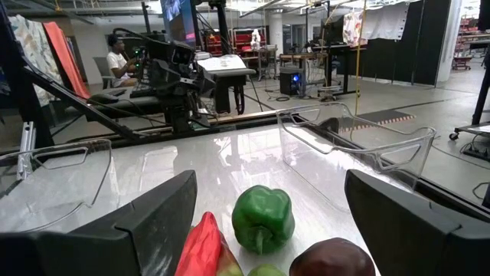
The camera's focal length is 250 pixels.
- depth of the green pepper at column 262, row 219
[centimeters] Tell me briefly.
- 28.5 cm, roughly.
- Given the wrist camera frame, should the end effector be moved up or down to point directly at the green pepper at column 262, row 219? Answer in a sentence.
- That's a move down.
